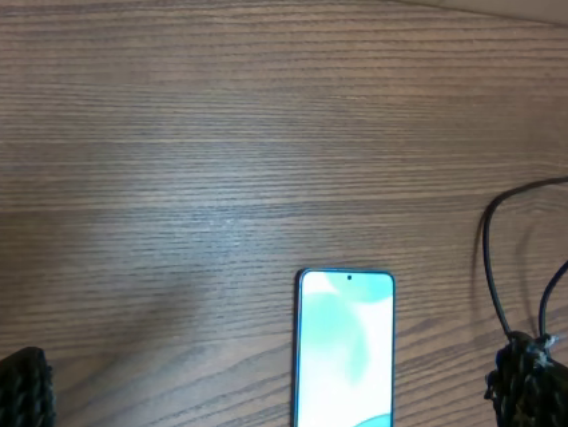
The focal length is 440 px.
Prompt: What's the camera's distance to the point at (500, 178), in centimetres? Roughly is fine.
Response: Roughly 38 centimetres from the viewpoint.

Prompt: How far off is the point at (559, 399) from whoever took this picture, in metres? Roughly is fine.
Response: The camera is 0.08 metres from the point at (559, 399).

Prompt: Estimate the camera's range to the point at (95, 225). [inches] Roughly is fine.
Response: Roughly 10 inches from the viewpoint.

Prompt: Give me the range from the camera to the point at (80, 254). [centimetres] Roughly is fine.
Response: Its depth is about 26 centimetres.

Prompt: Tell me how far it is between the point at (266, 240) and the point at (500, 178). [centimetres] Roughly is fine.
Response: 22 centimetres or so.

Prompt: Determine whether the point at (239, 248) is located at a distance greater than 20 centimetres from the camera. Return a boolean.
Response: true

